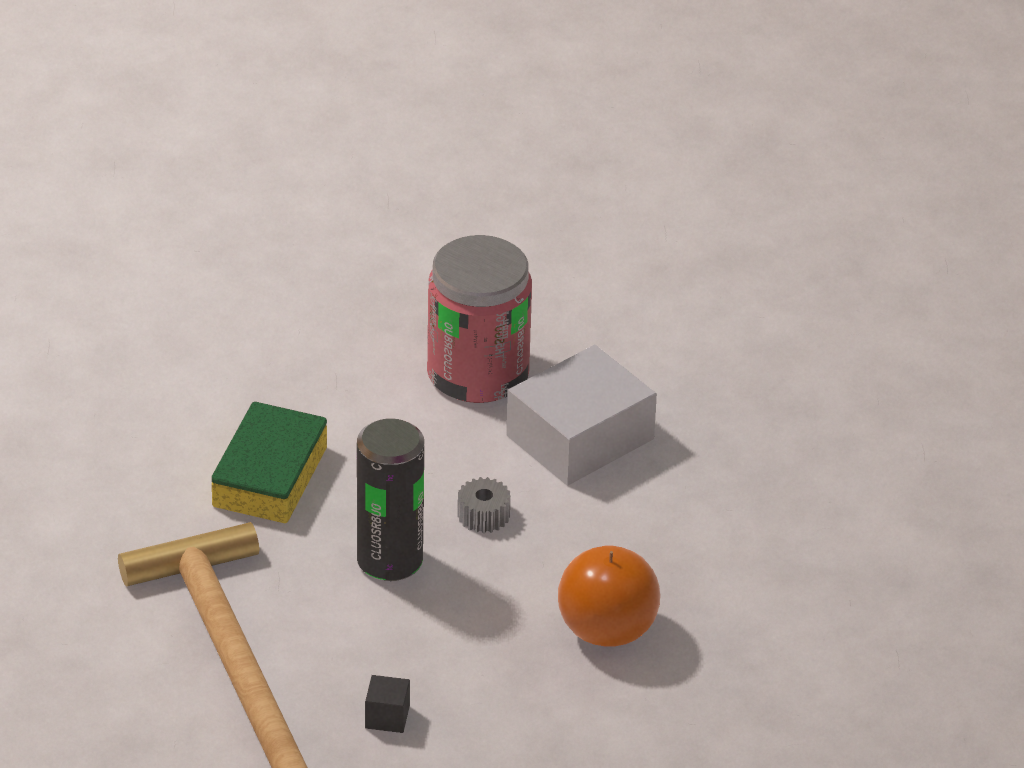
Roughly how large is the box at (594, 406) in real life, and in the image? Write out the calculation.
Actual span ~ 11.2 cm
Edges: (521, 446), (641, 382)
Span in pixels = sqrt((641 - 521)**2 + (446 - 382)**2) = 136 px
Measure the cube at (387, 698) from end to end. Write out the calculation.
Actual span ~ 4.1 cm
Edges: (384, 730), (390, 677)
Span in pixels = sqrt((390 - 384)**2 + (730 - 677)**2) = 53 px
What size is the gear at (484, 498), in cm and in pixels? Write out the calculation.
Actual span ~ 4.5 cm
Edges: (484, 479), (484, 532)
Span in pixels = 532 - 479 = 53 px
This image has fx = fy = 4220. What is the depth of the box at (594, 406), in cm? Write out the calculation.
Distance from the camera = focal length * actual span / span in pixels = 4220 * 11.2 / 136 = 347.5 cm
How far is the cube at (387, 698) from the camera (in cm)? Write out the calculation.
Distance from the camera = focal length * actual span / span in pixels = 4220 * 4.1 / 53 = 326.5 cm
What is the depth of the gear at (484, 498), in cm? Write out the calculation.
Distance from the camera = focal length * actual span / span in pixels = 4220 * 4.5 / 53 = 358.3 cm
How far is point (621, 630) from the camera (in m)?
3.284
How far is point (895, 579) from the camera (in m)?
3.390
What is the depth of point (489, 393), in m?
3.526
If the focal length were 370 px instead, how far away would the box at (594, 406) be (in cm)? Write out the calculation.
Distance from the camera = focal length * actual span / span in pixels = 370 * 11.2 / 136 = 30.5 cm
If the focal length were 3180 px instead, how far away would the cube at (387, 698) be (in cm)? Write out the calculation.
Distance from the camera = focal length * actual span / span in pixels = 3180 * 4.1 / 53 = 246.0 cm
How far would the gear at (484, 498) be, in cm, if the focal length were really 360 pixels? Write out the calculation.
Distance from the camera = focal length * actual span / span in pixels = 360 * 4.5 / 53 = 30.6 cm
